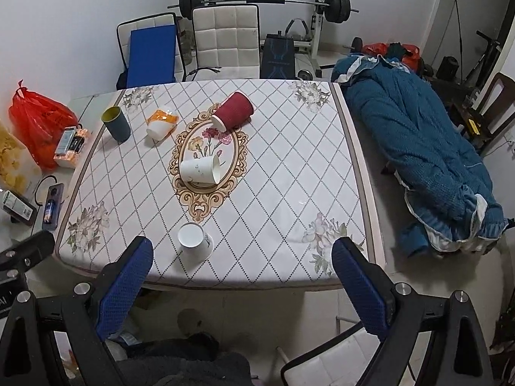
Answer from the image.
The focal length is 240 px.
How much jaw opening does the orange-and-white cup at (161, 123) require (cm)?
Looks like 9.7 cm.
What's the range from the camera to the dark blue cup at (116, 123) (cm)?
Roughly 64.3 cm.
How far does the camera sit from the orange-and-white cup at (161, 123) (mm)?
Roughly 666 mm from the viewpoint.
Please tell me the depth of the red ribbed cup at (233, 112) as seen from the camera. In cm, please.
67.1 cm, roughly.
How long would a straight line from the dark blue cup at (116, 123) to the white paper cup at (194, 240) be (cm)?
45.4 cm
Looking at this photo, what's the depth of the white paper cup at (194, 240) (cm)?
I'd estimate 44.6 cm.
